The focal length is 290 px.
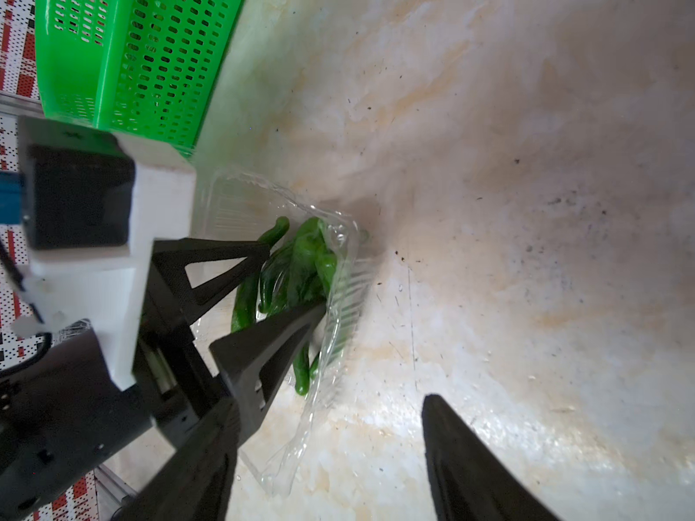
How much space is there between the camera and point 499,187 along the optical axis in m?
0.157

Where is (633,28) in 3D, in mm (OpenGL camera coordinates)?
(116, 89, -128)

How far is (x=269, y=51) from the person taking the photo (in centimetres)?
24.1

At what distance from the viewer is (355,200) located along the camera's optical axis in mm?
203

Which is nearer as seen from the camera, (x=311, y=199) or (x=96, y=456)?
(x=96, y=456)

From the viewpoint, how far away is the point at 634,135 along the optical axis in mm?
130

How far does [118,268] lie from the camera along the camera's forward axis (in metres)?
0.096

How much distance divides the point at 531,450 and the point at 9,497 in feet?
0.764

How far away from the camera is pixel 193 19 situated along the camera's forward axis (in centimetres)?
22.2

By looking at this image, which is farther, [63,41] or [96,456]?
[63,41]

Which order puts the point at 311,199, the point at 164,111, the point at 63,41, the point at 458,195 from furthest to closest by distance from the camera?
the point at 63,41, the point at 164,111, the point at 311,199, the point at 458,195

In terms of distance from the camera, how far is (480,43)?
15.7cm

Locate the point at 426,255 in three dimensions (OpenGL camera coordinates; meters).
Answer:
(0.046, 0.003, -0.179)

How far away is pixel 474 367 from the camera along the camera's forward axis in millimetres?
168

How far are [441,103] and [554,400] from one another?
0.507ft

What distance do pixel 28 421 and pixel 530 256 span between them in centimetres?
23.4

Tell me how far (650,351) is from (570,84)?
0.112 m

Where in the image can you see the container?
[340, 315]
